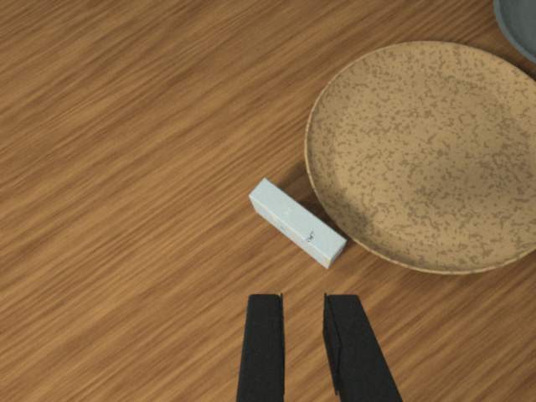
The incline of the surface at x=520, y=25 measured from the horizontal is 0°.
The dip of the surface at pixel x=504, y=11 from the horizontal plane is 37°.
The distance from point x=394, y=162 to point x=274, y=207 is 10 centimetres.
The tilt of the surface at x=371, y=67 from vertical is 64°.
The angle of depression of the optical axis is 70°.
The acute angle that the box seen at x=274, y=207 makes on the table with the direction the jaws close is 41°.
